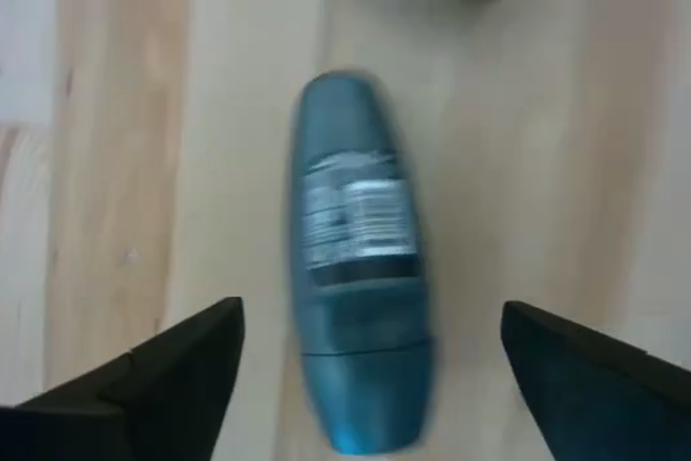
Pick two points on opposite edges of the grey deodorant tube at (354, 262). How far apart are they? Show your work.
True span ≈ 3.9 cm
Edges: (290, 267), (422, 258)
Span in the image = √((422 - 290)² + (267 - 258)²) = 132 px
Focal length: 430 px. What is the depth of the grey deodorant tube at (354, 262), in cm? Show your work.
Depth = focal length × true span / span in the image = 430 × 3.9 / 132 = 12.7 cm
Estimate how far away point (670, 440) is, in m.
0.060
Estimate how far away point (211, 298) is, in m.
0.155
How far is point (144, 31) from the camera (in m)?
0.141
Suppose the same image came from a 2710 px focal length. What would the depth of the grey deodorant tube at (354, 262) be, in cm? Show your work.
Depth = focal length × true span / span in the image = 2710 × 3.9 / 132 = 80.1 cm
